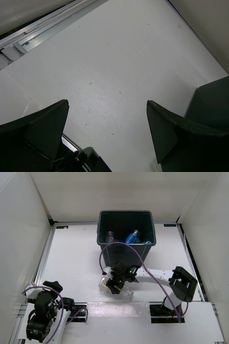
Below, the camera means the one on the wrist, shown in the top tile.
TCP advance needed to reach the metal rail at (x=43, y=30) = 10.2 inches
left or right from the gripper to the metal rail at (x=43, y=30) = Left
